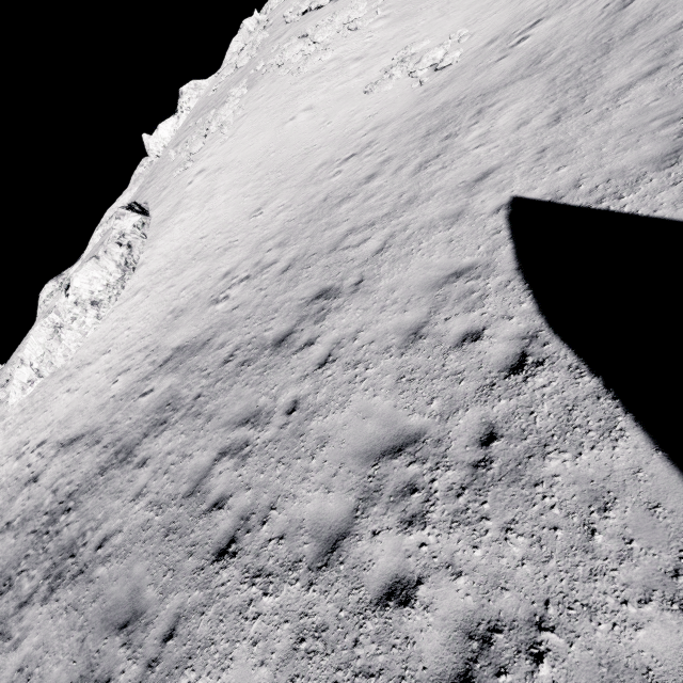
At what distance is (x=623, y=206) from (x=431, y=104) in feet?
37.6

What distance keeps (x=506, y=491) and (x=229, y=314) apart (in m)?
11.0

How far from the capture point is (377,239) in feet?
34.6

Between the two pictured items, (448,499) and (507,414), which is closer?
(448,499)

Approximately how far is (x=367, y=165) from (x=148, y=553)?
14803 mm

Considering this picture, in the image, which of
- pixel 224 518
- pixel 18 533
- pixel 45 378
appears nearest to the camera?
pixel 224 518

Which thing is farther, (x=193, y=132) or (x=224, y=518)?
(x=193, y=132)

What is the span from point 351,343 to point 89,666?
755 cm

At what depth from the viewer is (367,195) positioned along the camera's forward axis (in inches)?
508

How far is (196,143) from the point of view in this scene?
26.7m

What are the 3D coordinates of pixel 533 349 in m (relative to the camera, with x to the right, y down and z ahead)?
(3.05, 0.13, 5.44)

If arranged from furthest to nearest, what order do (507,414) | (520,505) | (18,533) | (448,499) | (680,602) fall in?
(18,533)
(507,414)
(448,499)
(520,505)
(680,602)

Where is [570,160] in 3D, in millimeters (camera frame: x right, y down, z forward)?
(5425, -4287, 8094)

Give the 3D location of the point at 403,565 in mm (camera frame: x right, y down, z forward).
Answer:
(794, 2844, 4344)

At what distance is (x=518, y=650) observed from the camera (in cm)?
331

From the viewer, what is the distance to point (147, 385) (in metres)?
12.9

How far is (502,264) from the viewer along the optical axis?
7.12m

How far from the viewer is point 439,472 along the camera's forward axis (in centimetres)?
491

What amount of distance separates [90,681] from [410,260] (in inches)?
407

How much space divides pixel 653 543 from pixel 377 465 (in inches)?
129

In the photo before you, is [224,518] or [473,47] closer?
[224,518]

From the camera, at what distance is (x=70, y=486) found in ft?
37.0

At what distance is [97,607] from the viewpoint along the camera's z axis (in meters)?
6.82
